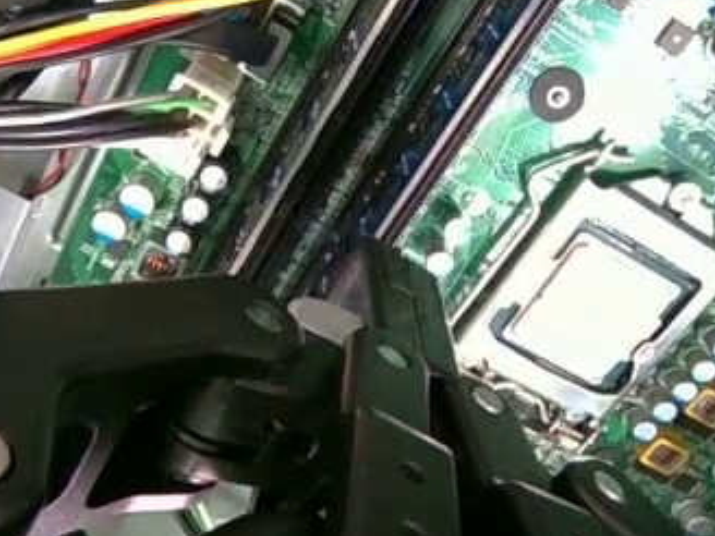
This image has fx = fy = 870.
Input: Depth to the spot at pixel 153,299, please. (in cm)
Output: about 10.8 cm
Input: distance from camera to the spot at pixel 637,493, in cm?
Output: about 12.6 cm
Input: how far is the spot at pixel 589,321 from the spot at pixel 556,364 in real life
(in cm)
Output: about 1.4 cm
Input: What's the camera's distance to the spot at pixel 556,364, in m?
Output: about 0.220 m
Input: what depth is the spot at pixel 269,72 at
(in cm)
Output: about 18.6 cm
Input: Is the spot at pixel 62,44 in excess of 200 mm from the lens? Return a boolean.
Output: false
